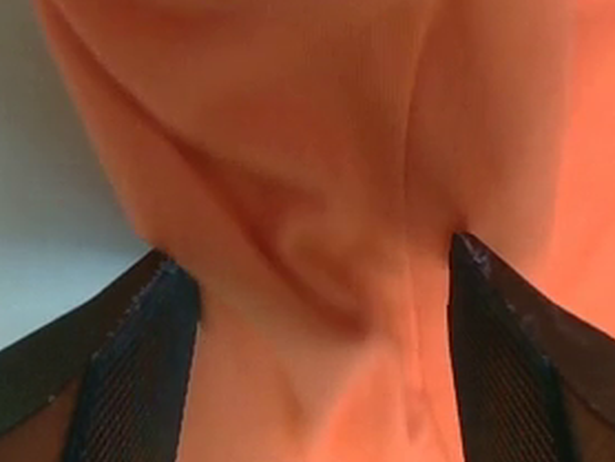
The orange cloth at (335, 153) has a depth from the camera of 0.144 m.
Straight-line distance, the spot at pixel (270, 312) to the orange cloth at (335, 153): 0.031 m.
The estimated depth of the spot at pixel (547, 306) from the camera is 0.110 m.
The depth of the spot at pixel (355, 410) is 0.173 m.
The camera sees the spot at pixel (465, 82) at a depth of 0.146 m.
